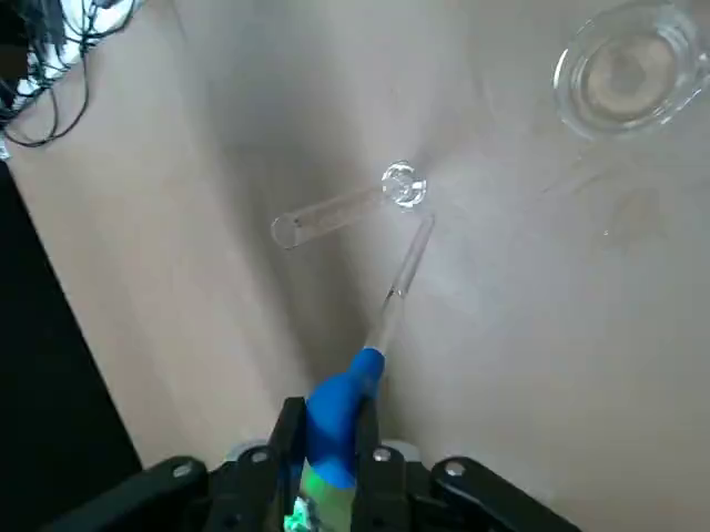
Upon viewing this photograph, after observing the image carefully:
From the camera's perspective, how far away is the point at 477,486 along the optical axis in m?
0.095

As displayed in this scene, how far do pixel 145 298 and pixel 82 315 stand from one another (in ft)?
1.254

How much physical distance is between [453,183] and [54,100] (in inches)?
36.64

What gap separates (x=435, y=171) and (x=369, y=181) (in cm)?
9.6

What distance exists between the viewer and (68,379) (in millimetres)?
1265

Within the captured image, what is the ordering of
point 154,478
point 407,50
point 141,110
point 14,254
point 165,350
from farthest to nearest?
point 14,254 > point 165,350 > point 141,110 > point 407,50 > point 154,478

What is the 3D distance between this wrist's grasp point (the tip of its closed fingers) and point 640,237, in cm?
42.1

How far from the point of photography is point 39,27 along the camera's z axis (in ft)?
2.774

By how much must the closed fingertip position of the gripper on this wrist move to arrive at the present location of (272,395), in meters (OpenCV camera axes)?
(-0.162, 0.203, 0.712)

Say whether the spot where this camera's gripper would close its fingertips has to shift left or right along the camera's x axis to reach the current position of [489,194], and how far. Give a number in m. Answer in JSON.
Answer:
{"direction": "right", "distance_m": 0.165}

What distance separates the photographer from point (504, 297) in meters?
0.538

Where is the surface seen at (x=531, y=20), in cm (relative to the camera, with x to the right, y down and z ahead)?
(17.5, -24.7, 42.4)

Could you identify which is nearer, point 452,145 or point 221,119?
point 452,145

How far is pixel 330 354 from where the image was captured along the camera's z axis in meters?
0.739

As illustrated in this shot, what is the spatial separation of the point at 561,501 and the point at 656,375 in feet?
0.788

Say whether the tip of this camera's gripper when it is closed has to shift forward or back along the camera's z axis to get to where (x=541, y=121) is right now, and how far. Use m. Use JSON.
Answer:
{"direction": "forward", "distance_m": 0.294}

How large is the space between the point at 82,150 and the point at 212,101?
45.8 centimetres

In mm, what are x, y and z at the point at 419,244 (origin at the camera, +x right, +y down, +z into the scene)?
(64, -24, 431)

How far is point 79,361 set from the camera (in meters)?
1.288

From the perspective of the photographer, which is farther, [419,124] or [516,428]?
[516,428]

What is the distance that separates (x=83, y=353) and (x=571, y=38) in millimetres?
1450

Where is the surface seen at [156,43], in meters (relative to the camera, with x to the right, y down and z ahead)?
(-0.336, -0.379, 0.718)

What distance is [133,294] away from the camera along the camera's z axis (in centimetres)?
103.8

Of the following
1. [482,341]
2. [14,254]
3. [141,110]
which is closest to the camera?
[482,341]

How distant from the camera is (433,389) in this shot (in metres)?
0.646

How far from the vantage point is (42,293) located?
122.8 cm

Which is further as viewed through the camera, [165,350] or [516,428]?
[165,350]
